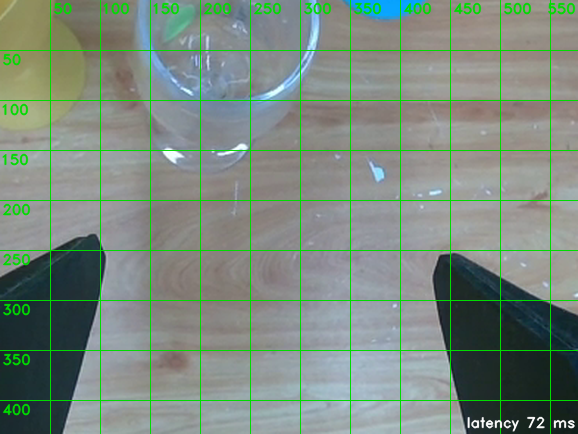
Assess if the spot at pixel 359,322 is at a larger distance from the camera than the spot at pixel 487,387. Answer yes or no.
yes

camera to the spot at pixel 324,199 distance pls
~368 millimeters

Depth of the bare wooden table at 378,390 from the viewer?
~373 millimeters

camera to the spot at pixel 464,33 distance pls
~390 millimeters

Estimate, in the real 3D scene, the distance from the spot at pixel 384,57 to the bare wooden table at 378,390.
~217 millimeters

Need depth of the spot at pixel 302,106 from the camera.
~367 millimeters

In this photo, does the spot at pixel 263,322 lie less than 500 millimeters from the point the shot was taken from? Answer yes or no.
yes

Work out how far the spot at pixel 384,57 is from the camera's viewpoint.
~378 millimeters

